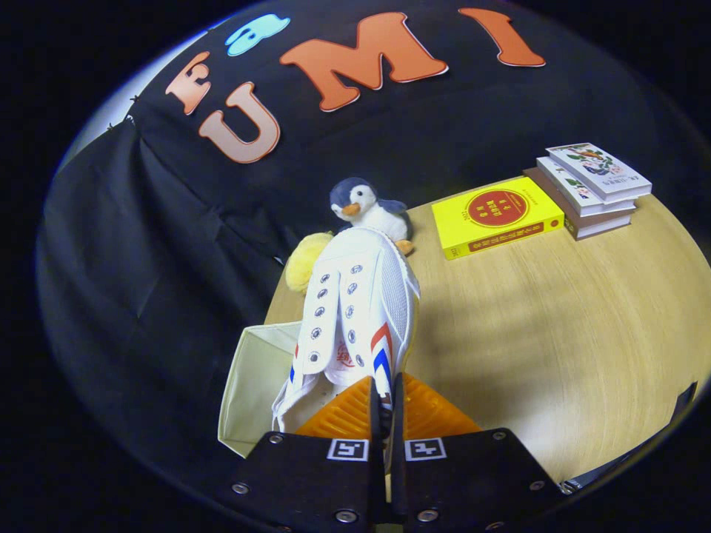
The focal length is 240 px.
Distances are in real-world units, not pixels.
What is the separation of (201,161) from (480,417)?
46.58 inches

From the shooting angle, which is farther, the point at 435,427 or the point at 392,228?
the point at 392,228

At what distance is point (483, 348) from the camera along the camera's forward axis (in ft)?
1.01

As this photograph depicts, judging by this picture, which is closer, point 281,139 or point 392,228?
point 392,228

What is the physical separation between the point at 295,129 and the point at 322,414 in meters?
0.75

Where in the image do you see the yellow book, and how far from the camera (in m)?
(497, 216), 0.413 m

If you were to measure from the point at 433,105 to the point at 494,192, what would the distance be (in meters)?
0.29

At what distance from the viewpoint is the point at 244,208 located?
0.92m

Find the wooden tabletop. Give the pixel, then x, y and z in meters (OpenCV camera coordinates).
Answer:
(556, 326), at (0.292, 0.099, 0.257)

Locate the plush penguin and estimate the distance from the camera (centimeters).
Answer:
(369,209), 49.4 centimeters

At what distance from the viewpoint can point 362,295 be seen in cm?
15.6

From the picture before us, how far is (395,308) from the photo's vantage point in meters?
0.15

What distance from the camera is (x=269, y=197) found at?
2.779ft

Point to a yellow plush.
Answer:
(306, 263)

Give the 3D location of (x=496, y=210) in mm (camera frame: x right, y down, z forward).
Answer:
(282, -135, 424)

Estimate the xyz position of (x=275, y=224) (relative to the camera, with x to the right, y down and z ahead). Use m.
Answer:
(-0.339, -0.202, 0.979)

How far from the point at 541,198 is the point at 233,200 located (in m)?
1.03

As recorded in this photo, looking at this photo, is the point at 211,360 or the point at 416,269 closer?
the point at 416,269

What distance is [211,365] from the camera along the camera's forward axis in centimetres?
74.7

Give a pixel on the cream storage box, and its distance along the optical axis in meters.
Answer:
[252, 385], 0.349 meters

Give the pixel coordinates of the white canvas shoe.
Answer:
(356, 311)

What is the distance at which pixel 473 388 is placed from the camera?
0.28m

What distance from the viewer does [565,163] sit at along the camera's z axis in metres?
0.33
